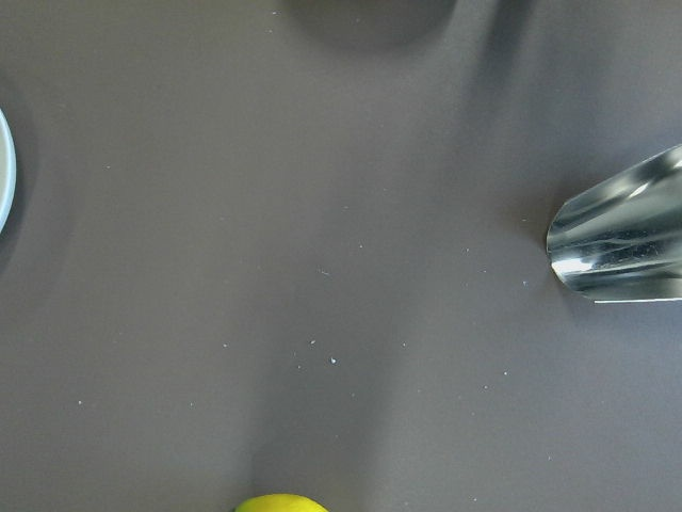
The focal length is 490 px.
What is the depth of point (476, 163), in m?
0.35
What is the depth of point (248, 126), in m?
0.37
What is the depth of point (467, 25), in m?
0.36
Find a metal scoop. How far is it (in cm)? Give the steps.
Location: (623, 240)
Endpoints: (613, 175), (613, 302)
Span in the image = 302 - 175 = 127 px
Actual span ≈ 8.4 cm
Depth = focal length · actual span / span in the image = 490 · 8.4 / 127 = 32.4 cm
